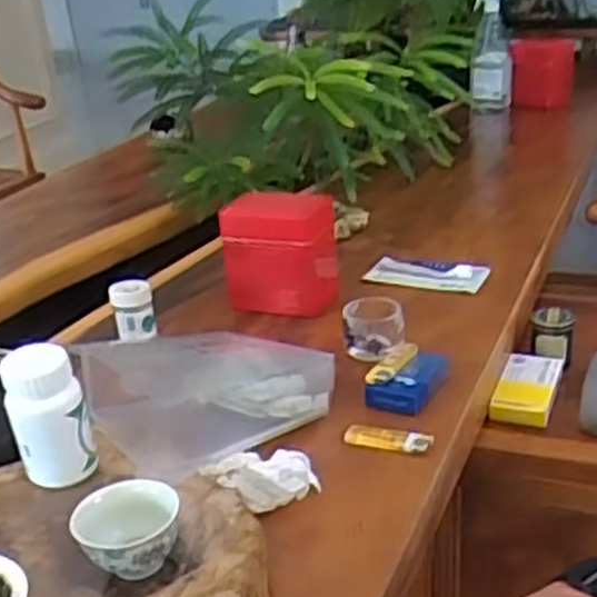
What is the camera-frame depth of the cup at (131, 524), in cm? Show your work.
Opposite edges: (68, 529), (178, 529)
Real span parallel to the image plane ~ 7.6 cm
Apparent span = 178 - 68 = 110 px
Focal length ~ 870 px
Depth = focal length * real span / apparent span = 870 * 7.6 / 110 = 60.1 cm
